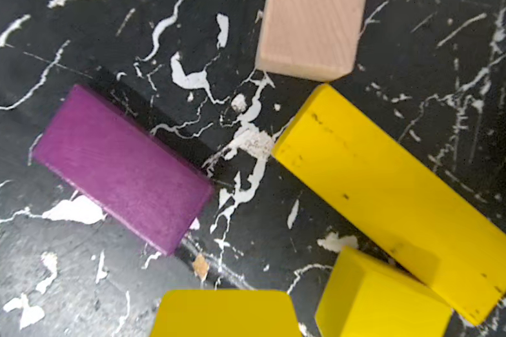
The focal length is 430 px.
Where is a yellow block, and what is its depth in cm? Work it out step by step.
Position in the image: (337, 150)
Endpoints: (296, 117), (504, 292)
Apparent span = √((504 − 296)² + (292 − 117)²) = 272 px
True span ≈ 9.1 cm
Depth = focal length × true span / apparent span = 430 × 9.1 / 272 = 14.4 cm
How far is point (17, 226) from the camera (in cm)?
16.3
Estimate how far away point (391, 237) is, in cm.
14.8
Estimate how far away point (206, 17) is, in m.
0.160
